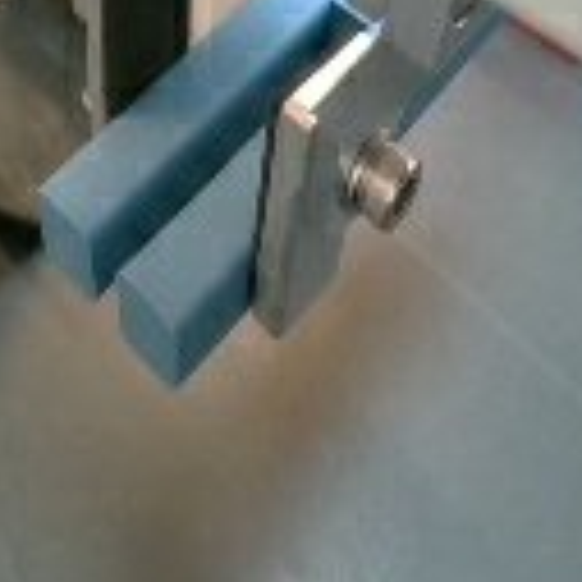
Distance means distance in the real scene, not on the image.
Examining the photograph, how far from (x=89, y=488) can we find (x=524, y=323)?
160 mm

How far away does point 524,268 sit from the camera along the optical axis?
0.29 metres

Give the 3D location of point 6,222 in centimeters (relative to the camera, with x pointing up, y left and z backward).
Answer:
(2.0, 10.8, -26.3)

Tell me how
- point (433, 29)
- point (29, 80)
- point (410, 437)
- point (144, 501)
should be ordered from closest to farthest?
point (433, 29)
point (144, 501)
point (410, 437)
point (29, 80)

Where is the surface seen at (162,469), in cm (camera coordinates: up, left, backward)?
(-4.3, 4.1, -22.4)

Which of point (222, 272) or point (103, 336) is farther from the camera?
point (103, 336)

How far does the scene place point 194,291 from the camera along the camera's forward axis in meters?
0.13

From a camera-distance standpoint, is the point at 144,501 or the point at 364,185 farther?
the point at 144,501

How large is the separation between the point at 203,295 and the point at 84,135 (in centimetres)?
16.9

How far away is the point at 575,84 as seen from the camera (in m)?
0.34

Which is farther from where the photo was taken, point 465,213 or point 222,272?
point 465,213

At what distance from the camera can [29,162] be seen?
0.884 feet

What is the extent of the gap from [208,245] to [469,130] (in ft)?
0.68

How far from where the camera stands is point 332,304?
26.6cm

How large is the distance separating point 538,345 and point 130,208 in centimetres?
17.7

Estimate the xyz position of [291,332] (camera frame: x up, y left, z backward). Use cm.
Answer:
(-1.1, 0.1, -25.7)

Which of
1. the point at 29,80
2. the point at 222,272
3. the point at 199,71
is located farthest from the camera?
the point at 29,80

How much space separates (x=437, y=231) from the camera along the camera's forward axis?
0.29 meters

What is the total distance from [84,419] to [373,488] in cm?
9.4

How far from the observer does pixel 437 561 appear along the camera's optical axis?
0.22 meters

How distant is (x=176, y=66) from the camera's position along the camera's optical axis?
0.16 meters

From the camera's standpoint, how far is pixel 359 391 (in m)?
0.25

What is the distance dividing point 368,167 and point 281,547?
0.12m
